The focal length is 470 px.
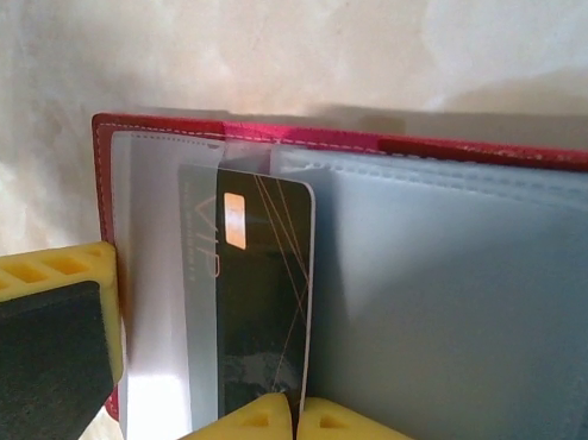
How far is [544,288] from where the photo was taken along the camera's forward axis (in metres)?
0.07

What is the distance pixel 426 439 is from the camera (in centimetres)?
7.9

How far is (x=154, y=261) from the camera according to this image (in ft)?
0.40

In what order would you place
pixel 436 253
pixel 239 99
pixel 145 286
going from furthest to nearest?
pixel 145 286, pixel 239 99, pixel 436 253

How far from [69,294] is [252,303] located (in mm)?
44

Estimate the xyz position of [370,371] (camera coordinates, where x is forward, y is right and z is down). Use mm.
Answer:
(84, 14, 28)

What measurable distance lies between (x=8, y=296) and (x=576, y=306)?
0.342ft

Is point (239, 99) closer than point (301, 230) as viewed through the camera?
No

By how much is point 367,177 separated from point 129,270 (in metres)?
0.08

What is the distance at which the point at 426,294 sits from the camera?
7.6 cm

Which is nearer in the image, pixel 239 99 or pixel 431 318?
pixel 431 318

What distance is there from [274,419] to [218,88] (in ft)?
0.24

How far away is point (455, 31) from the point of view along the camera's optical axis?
0.243 ft

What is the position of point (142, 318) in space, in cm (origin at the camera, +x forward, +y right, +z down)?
(13.0, -4.3, 2.8)

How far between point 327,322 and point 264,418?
0.02 meters

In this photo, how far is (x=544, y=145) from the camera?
0.07m

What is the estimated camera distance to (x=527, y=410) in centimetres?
6.9

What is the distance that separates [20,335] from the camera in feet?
0.30

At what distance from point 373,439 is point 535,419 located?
0.081 feet

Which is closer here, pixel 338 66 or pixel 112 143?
pixel 338 66

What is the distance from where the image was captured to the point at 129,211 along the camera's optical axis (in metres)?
0.13

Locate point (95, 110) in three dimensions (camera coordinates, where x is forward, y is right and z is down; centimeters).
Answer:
(14.8, -6.2, -3.4)

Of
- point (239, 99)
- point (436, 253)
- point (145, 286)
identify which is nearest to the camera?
point (436, 253)
